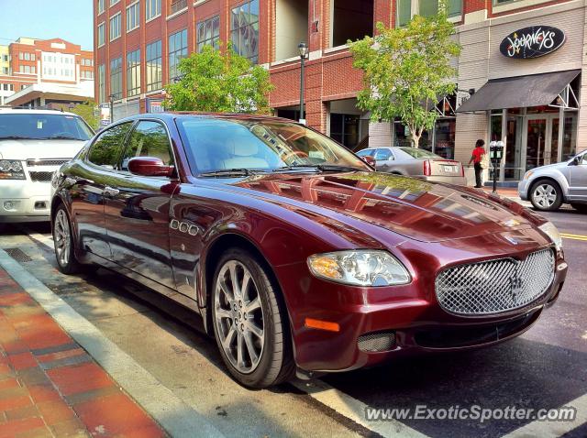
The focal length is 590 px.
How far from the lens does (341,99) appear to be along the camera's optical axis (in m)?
27.4

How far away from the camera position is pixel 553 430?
2.67 m

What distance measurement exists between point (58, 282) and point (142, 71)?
43612mm

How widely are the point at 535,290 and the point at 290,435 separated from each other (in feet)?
4.78

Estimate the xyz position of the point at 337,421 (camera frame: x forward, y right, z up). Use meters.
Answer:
(2.80, 0.21, -0.97)

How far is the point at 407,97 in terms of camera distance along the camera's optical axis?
1941cm

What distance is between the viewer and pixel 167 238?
3.81 meters

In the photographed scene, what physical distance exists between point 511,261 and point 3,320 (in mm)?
3443

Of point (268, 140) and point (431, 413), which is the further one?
point (268, 140)

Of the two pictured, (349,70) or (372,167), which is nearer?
(372,167)

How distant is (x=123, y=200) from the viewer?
445 centimetres

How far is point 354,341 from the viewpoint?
2596mm

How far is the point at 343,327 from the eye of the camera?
2.60 meters

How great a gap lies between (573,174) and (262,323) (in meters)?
11.3

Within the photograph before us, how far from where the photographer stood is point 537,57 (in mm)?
19250

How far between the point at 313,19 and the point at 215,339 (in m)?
26.8

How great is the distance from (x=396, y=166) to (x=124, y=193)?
13114 millimetres

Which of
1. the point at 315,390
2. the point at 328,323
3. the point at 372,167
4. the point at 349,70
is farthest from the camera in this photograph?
the point at 349,70

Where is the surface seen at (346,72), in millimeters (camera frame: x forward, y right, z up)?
(26359, 2374, 6584)

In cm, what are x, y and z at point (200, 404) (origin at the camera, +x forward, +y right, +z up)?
(301, -48, -95)

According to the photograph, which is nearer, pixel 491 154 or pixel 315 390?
pixel 315 390

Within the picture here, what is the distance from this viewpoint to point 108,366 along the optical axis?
3395mm

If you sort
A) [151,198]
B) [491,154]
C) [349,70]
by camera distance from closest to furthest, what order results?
1. [151,198]
2. [491,154]
3. [349,70]
